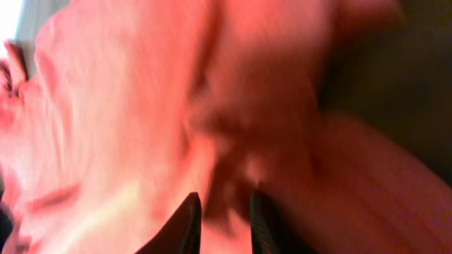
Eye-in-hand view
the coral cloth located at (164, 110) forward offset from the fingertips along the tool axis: 2.1 in
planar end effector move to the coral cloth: 1.4 in left; 0.9 in up
